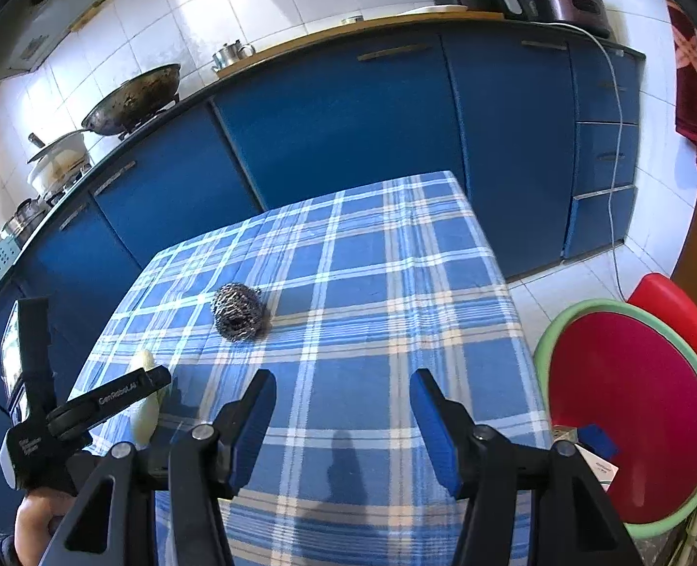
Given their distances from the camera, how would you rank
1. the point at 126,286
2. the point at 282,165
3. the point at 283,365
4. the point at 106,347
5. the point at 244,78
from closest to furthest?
the point at 283,365
the point at 106,347
the point at 244,78
the point at 282,165
the point at 126,286

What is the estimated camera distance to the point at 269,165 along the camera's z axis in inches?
22.17

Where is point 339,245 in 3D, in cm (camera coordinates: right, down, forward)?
(-0.9, -4.0, 31.5)

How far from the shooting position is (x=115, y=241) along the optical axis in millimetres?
586

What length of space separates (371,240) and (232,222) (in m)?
0.445

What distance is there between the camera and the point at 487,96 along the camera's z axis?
504 millimetres

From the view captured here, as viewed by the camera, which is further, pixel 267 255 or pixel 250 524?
pixel 267 255

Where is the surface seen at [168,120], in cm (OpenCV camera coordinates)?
(-36.1, -33.9, 45.6)

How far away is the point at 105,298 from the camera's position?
2.258 ft

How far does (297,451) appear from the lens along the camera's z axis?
165 mm

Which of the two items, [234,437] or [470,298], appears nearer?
[234,437]

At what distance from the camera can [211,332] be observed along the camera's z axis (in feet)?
0.905

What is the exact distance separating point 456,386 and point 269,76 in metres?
0.572

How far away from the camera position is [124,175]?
49.7cm

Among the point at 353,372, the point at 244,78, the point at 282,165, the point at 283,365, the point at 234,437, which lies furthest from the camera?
the point at 282,165

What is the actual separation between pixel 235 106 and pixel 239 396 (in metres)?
0.523

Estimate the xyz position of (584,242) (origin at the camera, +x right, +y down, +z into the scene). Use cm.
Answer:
(83.4, -15.8, 79.5)

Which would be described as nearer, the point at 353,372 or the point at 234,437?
the point at 234,437

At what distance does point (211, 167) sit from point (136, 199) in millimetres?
209

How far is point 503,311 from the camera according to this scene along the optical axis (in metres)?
0.194

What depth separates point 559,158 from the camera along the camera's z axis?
608 millimetres

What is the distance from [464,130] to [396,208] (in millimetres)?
388

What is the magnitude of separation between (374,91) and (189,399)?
582mm
